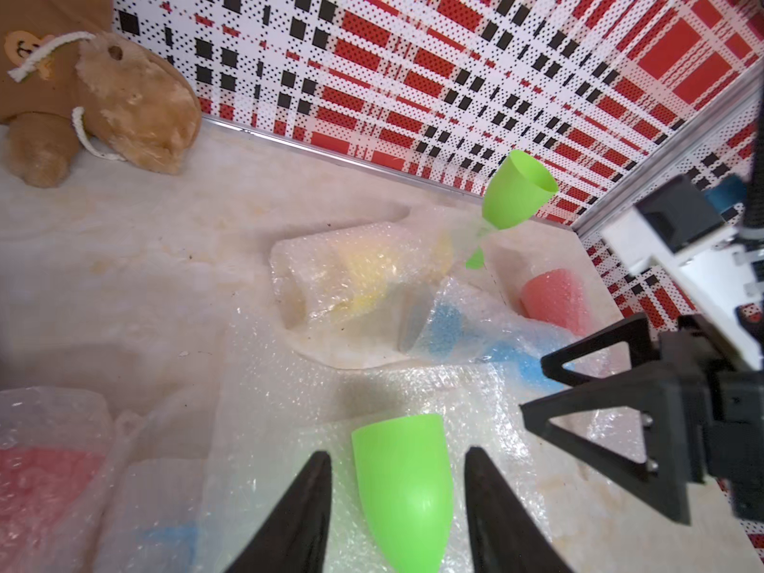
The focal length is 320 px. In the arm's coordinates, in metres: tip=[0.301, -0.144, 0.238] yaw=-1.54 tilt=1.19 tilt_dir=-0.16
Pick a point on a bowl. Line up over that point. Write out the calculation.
Bowl: at (404, 490)
Spot straight below the gripper: (272, 525)
Gap right in the image ≈ 0.080 m
Gap up in the image ≈ 0.018 m
Image right, in the arm's axes = (cos(yaw), sin(yaw)) = (cos(-1.54), sin(-1.54)) = (0.031, -1.000)
Image up, in the arm's axes = (-sin(yaw), cos(yaw)) = (1.000, 0.031)
Move = gap right · image right + gap up · image up = 0.080 · (0.031, -1.000) + 0.018 · (1.000, 0.031) = (0.020, -0.079) m
Goal = tip + move = (0.301, -0.144) + (0.020, -0.079) = (0.321, -0.223) m
Distance to move = √(0.020² + (-0.079)²) = 0.081 m
Lined up to begin with (within 0.02 m)? 0.081 ≥ 0.02, so no
